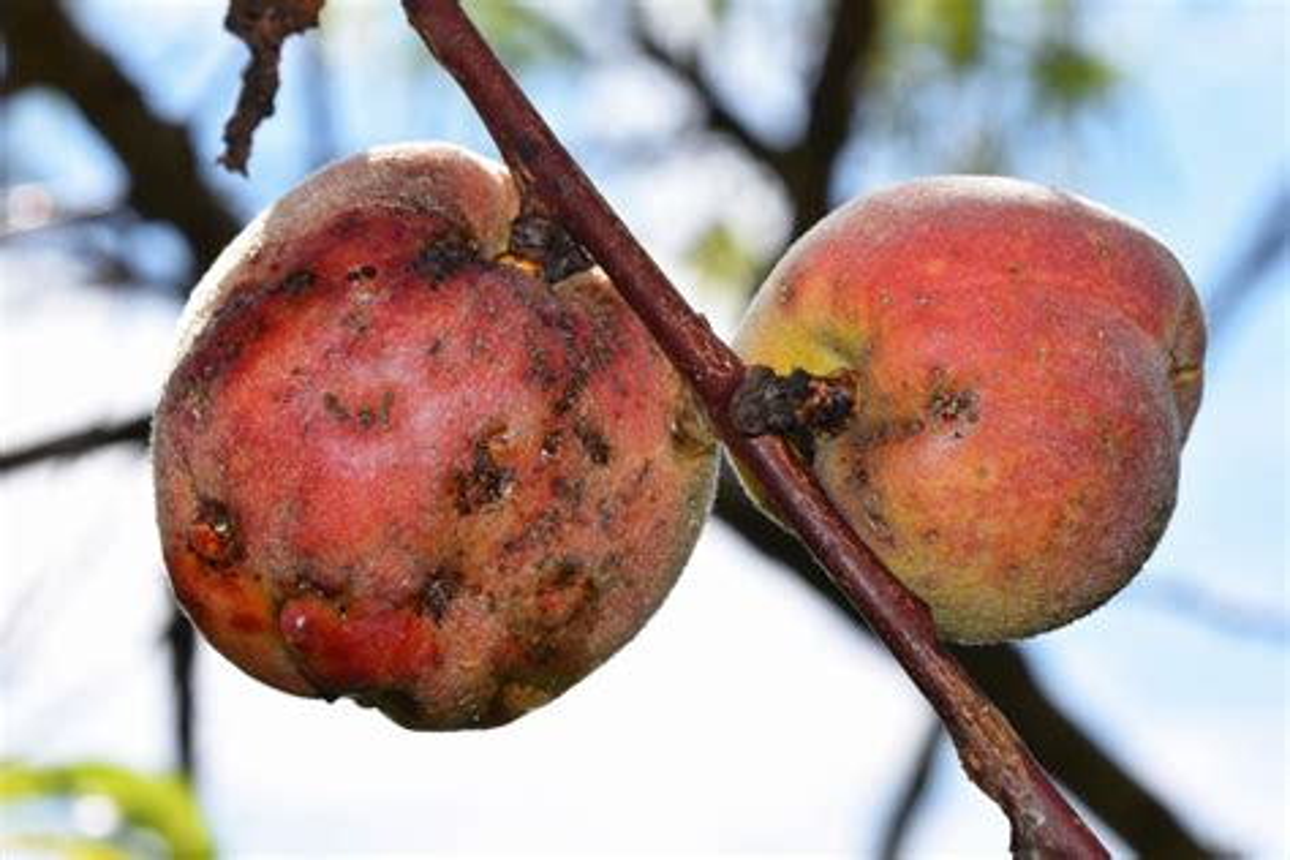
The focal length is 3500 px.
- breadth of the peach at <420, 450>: 63 millimeters
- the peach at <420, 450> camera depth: 381 millimeters
